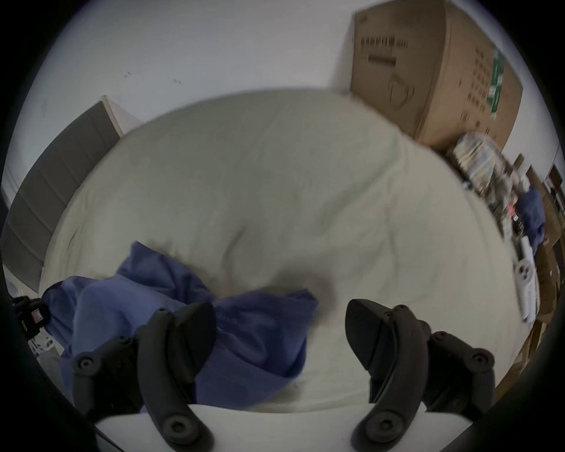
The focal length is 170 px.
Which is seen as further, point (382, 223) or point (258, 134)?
point (258, 134)

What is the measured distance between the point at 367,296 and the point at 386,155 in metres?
0.254

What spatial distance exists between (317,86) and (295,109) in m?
0.404

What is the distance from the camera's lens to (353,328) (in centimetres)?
6.2

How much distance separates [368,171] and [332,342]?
9.09 inches

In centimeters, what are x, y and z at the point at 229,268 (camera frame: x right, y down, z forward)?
(-5.2, 4.1, 15.7)

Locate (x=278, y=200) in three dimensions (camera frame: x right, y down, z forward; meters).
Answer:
(-0.005, -0.031, 0.199)

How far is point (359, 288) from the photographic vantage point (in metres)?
0.138

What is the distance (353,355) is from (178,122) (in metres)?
0.710

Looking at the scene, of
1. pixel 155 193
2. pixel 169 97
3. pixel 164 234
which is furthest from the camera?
pixel 169 97

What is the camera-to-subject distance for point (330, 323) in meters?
0.124

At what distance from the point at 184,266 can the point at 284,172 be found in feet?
0.576

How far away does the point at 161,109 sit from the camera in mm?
662

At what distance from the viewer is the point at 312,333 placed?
121 millimetres

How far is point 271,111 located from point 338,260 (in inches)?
16.38

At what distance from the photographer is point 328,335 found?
11.9 centimetres

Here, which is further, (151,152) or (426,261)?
(151,152)

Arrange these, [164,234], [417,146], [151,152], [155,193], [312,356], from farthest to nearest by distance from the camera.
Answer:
[151,152]
[417,146]
[155,193]
[164,234]
[312,356]

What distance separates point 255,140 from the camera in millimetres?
286

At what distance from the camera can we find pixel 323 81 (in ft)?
2.087

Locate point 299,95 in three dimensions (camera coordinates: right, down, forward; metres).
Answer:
(0.059, -0.468, 0.476)

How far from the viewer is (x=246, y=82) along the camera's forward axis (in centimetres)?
63.5

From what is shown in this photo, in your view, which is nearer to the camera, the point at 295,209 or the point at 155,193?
the point at 295,209
